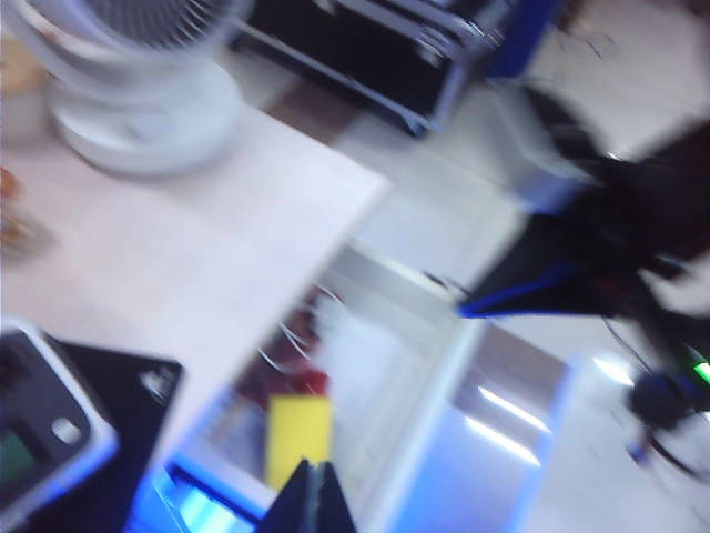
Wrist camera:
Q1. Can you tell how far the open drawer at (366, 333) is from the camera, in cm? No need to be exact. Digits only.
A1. 71

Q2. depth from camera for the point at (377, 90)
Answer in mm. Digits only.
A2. 1827

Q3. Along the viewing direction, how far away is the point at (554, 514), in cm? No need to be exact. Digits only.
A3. 45

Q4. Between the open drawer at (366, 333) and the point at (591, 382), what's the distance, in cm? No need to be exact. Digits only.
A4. 30

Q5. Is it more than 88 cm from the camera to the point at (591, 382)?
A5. no

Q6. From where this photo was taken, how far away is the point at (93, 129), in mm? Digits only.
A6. 546

